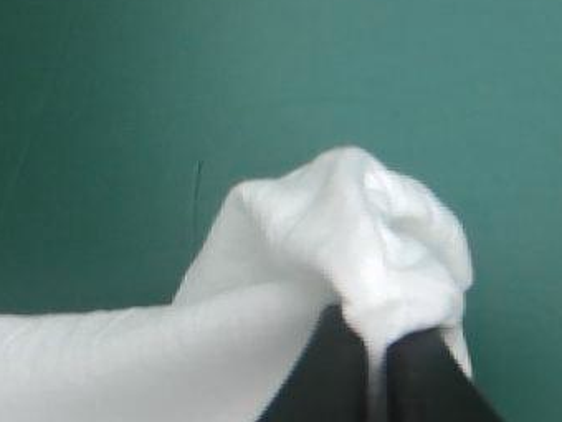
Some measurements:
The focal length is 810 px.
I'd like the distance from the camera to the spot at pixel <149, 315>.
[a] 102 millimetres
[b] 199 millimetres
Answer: [b] 199 millimetres
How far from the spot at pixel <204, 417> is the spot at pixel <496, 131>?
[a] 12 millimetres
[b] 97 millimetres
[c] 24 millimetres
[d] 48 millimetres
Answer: [b] 97 millimetres
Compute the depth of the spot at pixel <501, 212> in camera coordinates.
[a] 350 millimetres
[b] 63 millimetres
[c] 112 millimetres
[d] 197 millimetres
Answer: [d] 197 millimetres
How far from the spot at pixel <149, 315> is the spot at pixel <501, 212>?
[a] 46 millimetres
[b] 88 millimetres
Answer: [b] 88 millimetres
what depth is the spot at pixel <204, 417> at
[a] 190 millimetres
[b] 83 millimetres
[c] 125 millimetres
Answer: [a] 190 millimetres
